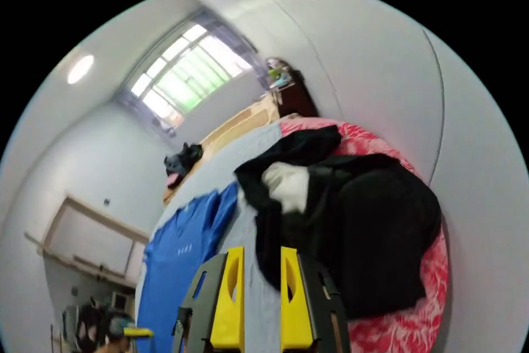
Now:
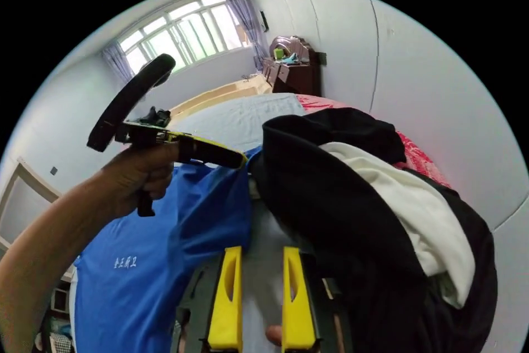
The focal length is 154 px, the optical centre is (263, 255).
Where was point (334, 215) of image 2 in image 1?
[255, 198]
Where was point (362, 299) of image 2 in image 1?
[261, 223]
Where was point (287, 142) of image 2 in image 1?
[242, 176]
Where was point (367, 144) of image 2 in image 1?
[303, 152]
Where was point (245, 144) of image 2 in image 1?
hidden
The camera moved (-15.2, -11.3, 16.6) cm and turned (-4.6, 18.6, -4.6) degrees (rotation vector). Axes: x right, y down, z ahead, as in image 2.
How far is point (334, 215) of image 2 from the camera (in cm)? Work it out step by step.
In image 1: (255, 198)
Lens distortion: too large to triangulate
Depth by eye ≈ 10.7 cm
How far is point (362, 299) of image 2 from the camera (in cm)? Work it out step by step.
In image 1: (261, 223)
Lens distortion: too large to triangulate
Depth by eye ≈ 9.0 cm
